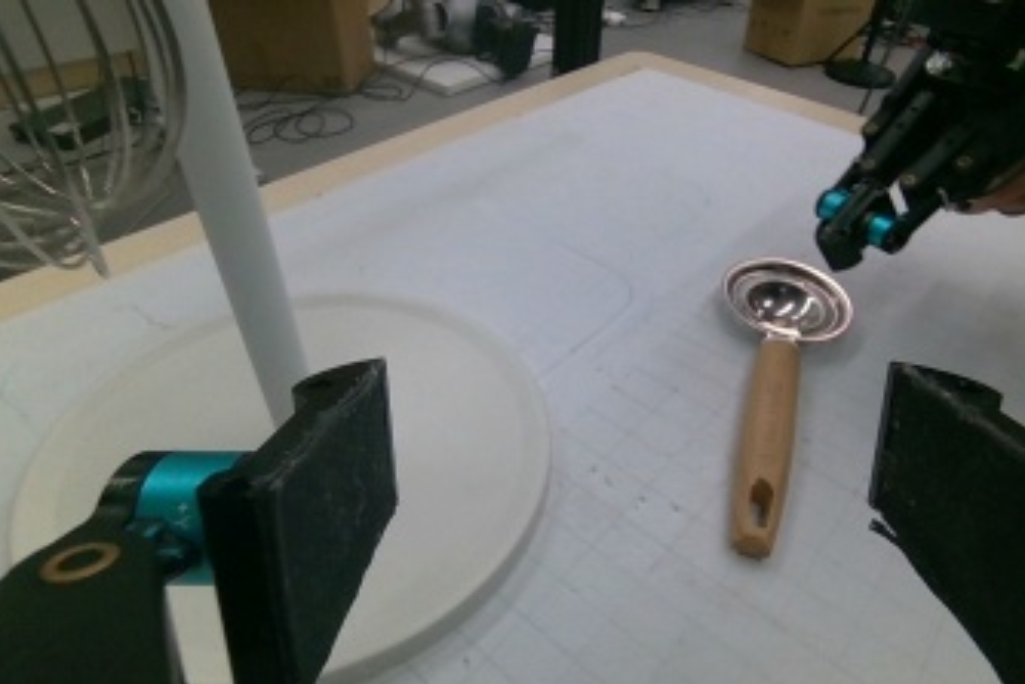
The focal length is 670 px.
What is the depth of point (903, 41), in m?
2.987
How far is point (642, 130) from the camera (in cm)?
57.2
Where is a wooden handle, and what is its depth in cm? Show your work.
Position in the image: (771, 391)
Endpoints: (742, 445), (791, 451)
Apparent size = √((791 − 742)² + (451 − 445)²) = 49 px
Actual size ≈ 2.1 cm
Depth = focal length × actual size / apparent size = 670 × 2.1 / 49 = 28.7 cm
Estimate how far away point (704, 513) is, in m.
0.276
